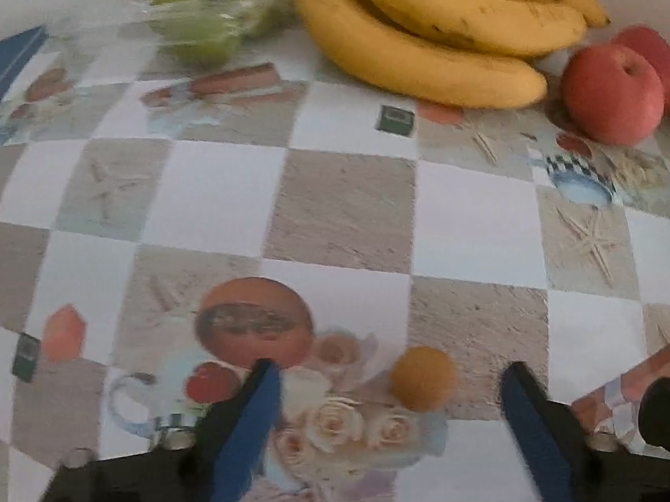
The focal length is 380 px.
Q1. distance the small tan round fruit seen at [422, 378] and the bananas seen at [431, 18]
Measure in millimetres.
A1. roughly 182 millimetres

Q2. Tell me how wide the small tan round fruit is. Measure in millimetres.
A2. roughly 26 millimetres

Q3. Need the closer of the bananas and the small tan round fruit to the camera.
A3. the small tan round fruit

